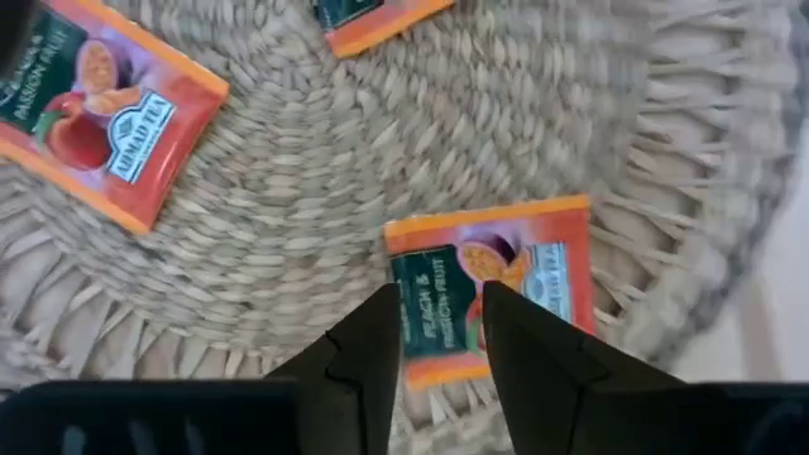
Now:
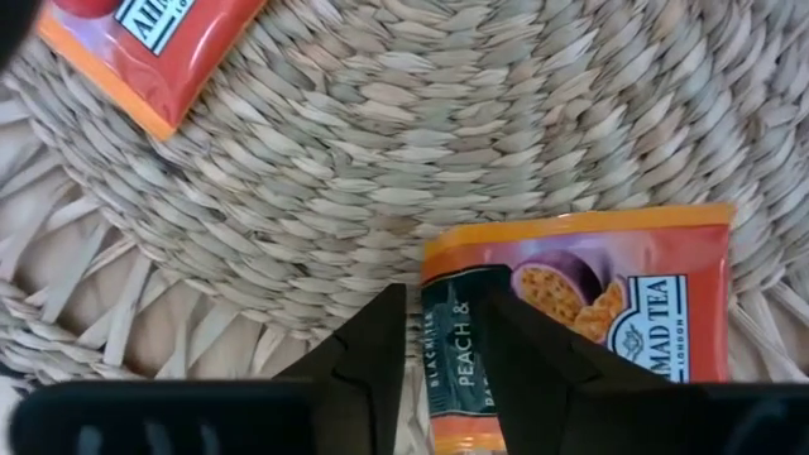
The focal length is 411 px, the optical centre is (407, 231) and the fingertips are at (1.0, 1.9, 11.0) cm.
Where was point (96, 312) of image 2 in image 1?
[107, 365]
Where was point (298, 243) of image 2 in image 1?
[242, 288]
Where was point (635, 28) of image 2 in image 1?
[420, 114]
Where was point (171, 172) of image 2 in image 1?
[151, 256]
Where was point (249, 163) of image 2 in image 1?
[201, 240]
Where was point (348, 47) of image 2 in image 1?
[251, 157]
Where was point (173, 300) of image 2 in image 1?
[162, 345]
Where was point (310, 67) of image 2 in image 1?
[230, 174]
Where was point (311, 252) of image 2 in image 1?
[252, 292]
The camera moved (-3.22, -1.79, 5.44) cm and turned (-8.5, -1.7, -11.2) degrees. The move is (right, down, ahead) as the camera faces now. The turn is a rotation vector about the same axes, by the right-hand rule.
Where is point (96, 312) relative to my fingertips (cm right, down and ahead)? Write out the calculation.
Same point in image 1: (107, 365)
Lens distortion: small
With the camera's turn undone = (107, 365) rotated by (8.5, 1.7, 11.2) degrees = (119, 243)
Parallax in y = 243 - 312 = -69 px
Pixels from centre = 243 - 231 = 12 px
Depth = (focal length * move down - pixels from centre * move ahead) / parallax = (411 * (-1.79) - 12 * 5.44) / (-69) = (-735.69 - 65.28) / (-69) = -800.97 / (-69) = 11.6 cm
Right of the camera = (x - centre x) * depth / focal length = (96 - 407) * 11.6 / 411 = -8.8 cm
Down from the camera = (y - centre y) * depth / focal length = (312 - 231) * 11.6 / 411 = 2.3 cm
Offset = (right, down, depth) - fingertips = (-8.8, 2.3, 11.6) - (1.0, 1.9, 11.0) = (-9.8, 0.4, 0.6) cm
Is that point where the fingertips would close? no
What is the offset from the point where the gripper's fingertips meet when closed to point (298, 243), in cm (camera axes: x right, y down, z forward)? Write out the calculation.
Same point in image 1: (242, 288)
Lens distortion: small
With the camera's turn undone = (242, 288) rotated by (8.5, 1.7, 11.2) degrees = (255, 195)
Parallax in y = 195 - 243 = -48 px
Pixels from centre = 195 - 231 = -36 px
Depth = (focal length * move down - pixels from centre * move ahead) / parallax = (411 * (-1.79) - (-36) * 5.44) / (-48) = (-735.69 - (-195.84)) / (-48) = -539.85 / (-48) = 11.2 cm
Right of the camera = (x - centre x) * depth / focal length = (298 - 407) * 11.2 / 411 = -3.0 cm
Down from the camera = (y - centre y) * depth / focal length = (243 - 231) * 11.2 / 411 = 0.3 cm
Offset = (right, down, depth) - fingertips = (-3.0, 0.3, 11.2) - (1.0, 1.9, 11.0) = (-4.0, -1.6, 0.2) cm
Is that point where the fingertips would close? maybe
